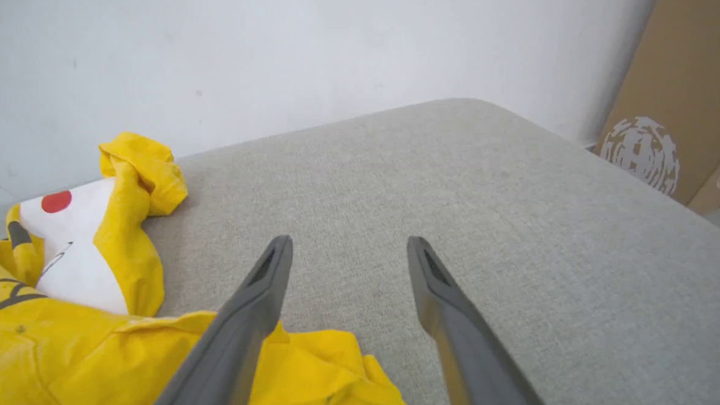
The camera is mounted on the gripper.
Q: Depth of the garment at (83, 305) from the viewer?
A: 16.2 cm.
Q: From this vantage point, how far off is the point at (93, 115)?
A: 46.3 cm.
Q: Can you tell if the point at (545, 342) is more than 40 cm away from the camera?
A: No.
